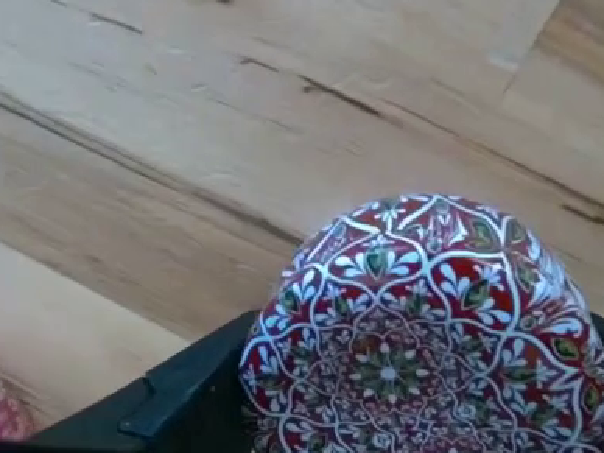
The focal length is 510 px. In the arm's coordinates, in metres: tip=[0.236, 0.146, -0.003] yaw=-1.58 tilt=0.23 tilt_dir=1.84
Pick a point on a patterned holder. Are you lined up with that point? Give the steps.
Patterned holder: pixel (430, 358)
Spot straight below the gripper: (424, 330)
Offset right in the picture ≈ 0.004 m
Offset up in the picture ≈ 0.014 m (measured parallel to the ground, though from here the point appears below the landing spot)
Picture right, in the arm's axes = (cos(yaw), sin(yaw)) = (cos(-1.58), sin(-1.58)) = (-0.009, -1.000)
Picture up, in the arm's axes = (-sin(yaw), cos(yaw)) = (1.000, -0.009)
Move = offset right × picture right + offset up × picture up = 0.004 × (-0.009, -1.000) + 0.014 × (1.000, -0.009) = (0.014, -0.004) m
New position = tip + move = (0.236, 0.146) + (0.014, -0.004) = (0.250, 0.142) m
Length of the move = √(0.014² + (-0.004)²) = 0.015 m
Lined up (within 0.02 m)? 0.015 < 0.02, so yes
